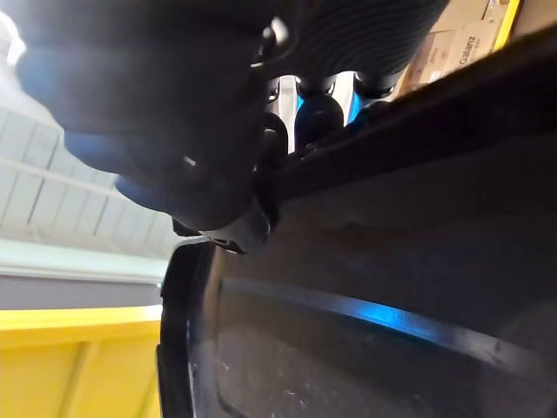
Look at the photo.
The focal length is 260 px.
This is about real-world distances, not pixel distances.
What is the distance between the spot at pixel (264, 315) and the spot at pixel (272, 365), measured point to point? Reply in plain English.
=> The actual distance between the spot at pixel (264, 315) and the spot at pixel (272, 365) is close to 2.3 cm.
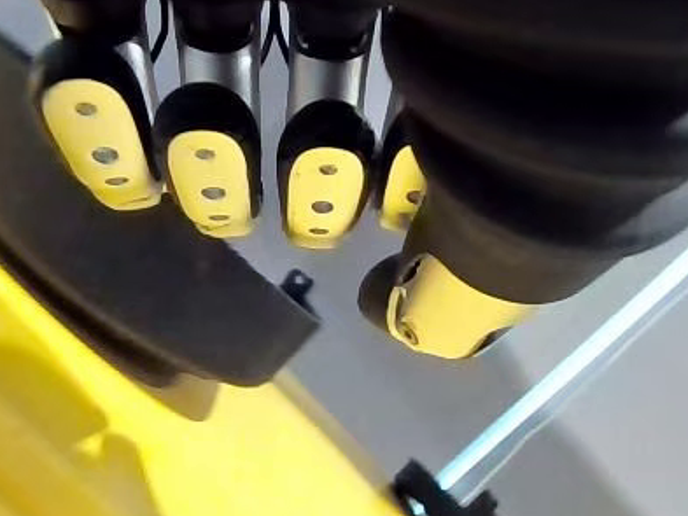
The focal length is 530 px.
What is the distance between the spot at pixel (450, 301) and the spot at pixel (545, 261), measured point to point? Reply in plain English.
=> The actual distance between the spot at pixel (450, 301) and the spot at pixel (545, 261) is close to 2.4 cm.
